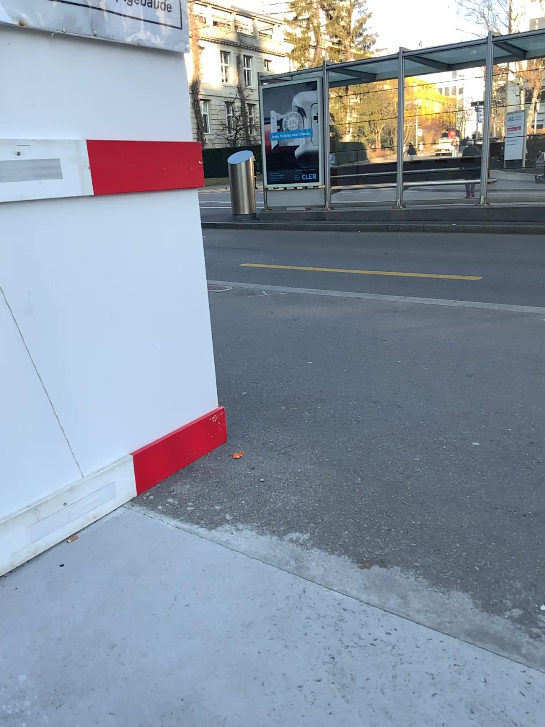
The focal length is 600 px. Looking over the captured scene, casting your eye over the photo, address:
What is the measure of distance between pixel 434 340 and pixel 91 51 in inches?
103

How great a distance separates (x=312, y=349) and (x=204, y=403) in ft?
4.71

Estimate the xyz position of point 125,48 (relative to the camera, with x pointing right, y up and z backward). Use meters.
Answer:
(-0.42, 0.88, -1.73)

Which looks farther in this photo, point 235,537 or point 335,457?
point 335,457

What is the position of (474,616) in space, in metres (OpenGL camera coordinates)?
(0.46, -0.60, -1.38)

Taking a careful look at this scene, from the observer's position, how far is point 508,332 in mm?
3775

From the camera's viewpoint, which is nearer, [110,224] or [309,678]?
[309,678]

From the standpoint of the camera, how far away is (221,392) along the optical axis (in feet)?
9.73

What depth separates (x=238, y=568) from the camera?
1617mm

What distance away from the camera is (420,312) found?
14.4 feet

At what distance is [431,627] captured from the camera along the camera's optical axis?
135 centimetres

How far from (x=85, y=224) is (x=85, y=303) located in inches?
8.8

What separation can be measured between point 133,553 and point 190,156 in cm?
125

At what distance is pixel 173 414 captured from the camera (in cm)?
212

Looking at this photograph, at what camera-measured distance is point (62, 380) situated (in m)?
1.70

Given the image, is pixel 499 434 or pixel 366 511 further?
pixel 499 434

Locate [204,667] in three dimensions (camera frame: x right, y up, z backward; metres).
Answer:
(-0.14, -0.66, -1.27)

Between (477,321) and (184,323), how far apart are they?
8.55 feet

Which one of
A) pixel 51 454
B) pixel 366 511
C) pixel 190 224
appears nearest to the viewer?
pixel 51 454

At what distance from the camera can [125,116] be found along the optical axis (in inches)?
70.1

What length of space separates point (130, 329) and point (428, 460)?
1136mm

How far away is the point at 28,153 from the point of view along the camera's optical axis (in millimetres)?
1505

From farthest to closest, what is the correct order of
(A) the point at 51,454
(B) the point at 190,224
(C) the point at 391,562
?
(B) the point at 190,224
(A) the point at 51,454
(C) the point at 391,562
